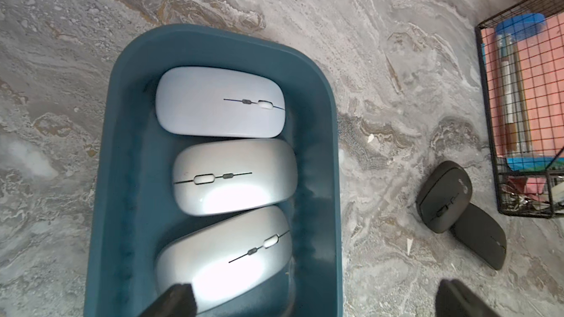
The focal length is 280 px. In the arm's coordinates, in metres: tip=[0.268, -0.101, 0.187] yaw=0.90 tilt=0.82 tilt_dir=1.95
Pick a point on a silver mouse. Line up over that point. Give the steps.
Silver mouse: pixel (231, 255)
Where the gripper would land: (225, 238)
Error right in the image ≈ 0.005 m
Error up in the image ≈ -0.013 m
Image right, in the arm's axes = (cos(yaw), sin(yaw)) = (cos(0.90), sin(0.90)) = (0.622, 0.783)
Image up, in the arm's axes = (-sin(yaw), cos(yaw)) = (-0.783, 0.622)
Move = error right × image right + error up × image up = 0.005 × (0.622, 0.783) + (-0.013) × (-0.783, 0.622) = (0.013, -0.004) m
Target = tip + move = (0.268, -0.101) + (0.013, -0.004) = (0.281, -0.105) m
Length of the move = √(0.013² + (-0.004)²) = 0.014 m
Lined up before moving (within 0.02 m)? 0.014 < 0.02, so yes
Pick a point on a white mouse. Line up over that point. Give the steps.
White mouse: pixel (209, 102)
Where the gripper would land: (225, 238)
Error right in the image ≈ -0.020 m
Error up in the image ≈ 0.104 m
Image right, in the arm's axes = (cos(yaw), sin(yaw)) = (cos(0.90), sin(0.90)) = (0.622, 0.783)
Image up, in the arm's axes = (-sin(yaw), cos(yaw)) = (-0.783, 0.622)
Move = error right × image right + error up × image up = -0.020 × (0.622, 0.783) + 0.104 × (-0.783, 0.622) = (-0.094, 0.049) m
Target = tip + move = (0.268, -0.101) + (-0.094, 0.049) = (0.174, -0.052) m
Length of the move = √((-0.094)² + 0.049²) = 0.106 m
Lined up before moving (within 0.02 m)? 0.106 ≥ 0.02, so no
